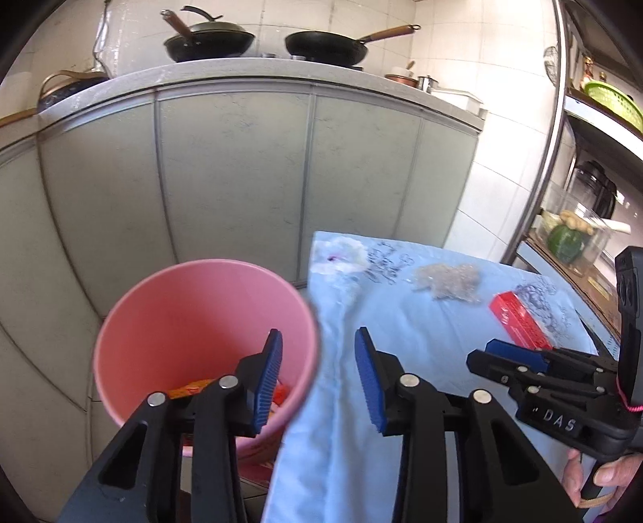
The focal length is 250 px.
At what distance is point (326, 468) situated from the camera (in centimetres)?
12.9

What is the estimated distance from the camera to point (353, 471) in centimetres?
13.0

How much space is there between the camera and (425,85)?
82.8cm

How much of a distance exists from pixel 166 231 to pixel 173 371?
1.492 ft

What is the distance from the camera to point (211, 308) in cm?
30.3

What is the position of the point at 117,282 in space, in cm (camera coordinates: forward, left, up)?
(58.9, 63.7, -2.8)

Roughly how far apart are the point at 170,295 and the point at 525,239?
2.312 ft

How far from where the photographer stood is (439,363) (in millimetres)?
216

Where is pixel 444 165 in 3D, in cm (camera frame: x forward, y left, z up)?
(82.7, -49.6, 42.7)

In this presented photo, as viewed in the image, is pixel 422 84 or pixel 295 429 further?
pixel 422 84

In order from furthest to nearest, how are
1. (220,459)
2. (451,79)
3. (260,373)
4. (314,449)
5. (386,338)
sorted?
(451,79) > (386,338) > (314,449) > (260,373) > (220,459)

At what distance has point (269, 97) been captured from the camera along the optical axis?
0.482 meters

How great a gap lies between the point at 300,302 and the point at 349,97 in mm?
602

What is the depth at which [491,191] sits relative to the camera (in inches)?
32.66

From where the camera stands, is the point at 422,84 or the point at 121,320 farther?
the point at 422,84

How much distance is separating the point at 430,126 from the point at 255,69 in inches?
23.78

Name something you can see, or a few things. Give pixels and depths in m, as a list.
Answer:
- tiled kitchen counter [249, 68]: 0.405 m

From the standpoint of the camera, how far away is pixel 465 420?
60mm
